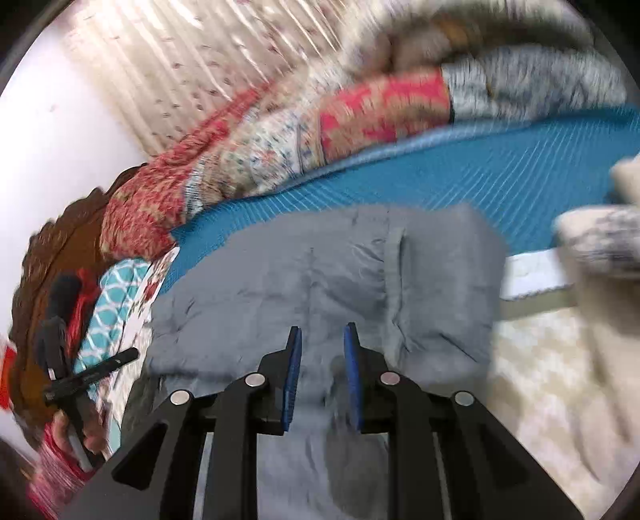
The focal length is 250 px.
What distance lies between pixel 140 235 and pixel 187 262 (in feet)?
1.247

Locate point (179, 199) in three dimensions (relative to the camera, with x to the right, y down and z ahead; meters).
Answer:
(-0.418, -0.215, 0.610)

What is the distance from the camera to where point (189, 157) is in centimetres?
80.9

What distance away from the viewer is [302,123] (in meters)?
0.401

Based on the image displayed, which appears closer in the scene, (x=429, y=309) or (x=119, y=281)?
(x=429, y=309)

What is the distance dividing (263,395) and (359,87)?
494mm

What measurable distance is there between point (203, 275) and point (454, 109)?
0.459 metres

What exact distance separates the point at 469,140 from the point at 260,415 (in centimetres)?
42.0

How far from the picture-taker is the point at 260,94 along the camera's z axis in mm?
731

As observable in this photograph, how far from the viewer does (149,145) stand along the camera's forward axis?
105.9 cm

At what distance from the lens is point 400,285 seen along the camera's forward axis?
161mm

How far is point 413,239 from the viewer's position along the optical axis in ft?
0.549

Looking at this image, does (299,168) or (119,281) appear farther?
(119,281)

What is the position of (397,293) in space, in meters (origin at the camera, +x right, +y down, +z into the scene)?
(0.051, 0.014, 0.160)

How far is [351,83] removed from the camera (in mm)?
401

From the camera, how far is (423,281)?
0.501ft

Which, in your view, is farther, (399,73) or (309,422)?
(399,73)

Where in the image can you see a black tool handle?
(76, 400)
